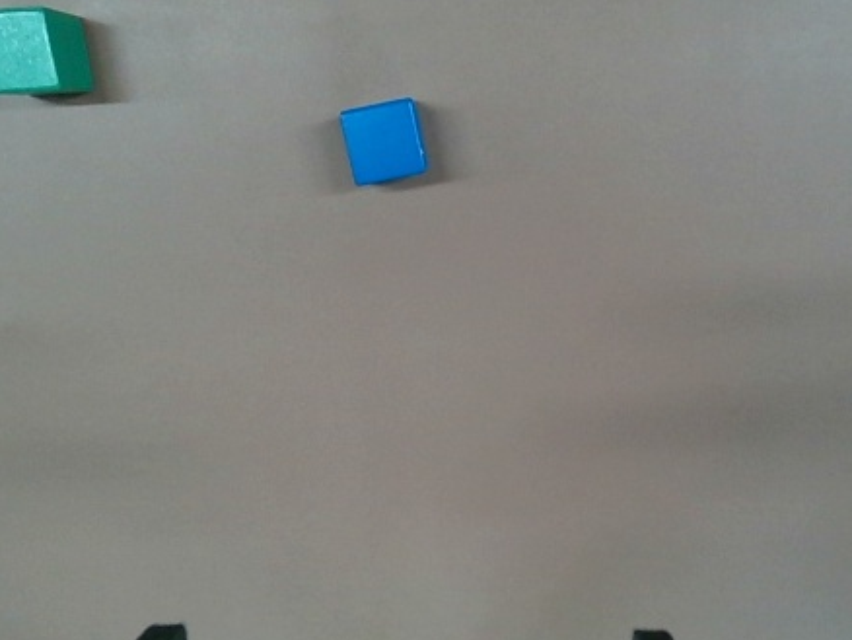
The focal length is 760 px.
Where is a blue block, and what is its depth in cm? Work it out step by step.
Position in the image: (382, 137)
Opposite edges: (375, 103), (393, 179)
Size in the image = √((393 - 375)² + (179 - 103)²) = 78 px
True size ≈ 5.0 cm
Depth = focal length × true size / size in the image = 760 × 5.0 / 78 = 48.7 cm
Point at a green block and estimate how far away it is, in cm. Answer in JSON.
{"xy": [32, 49], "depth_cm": 47.8}
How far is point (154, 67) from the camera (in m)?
0.530
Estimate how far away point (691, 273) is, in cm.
58.4
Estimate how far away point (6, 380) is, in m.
0.602
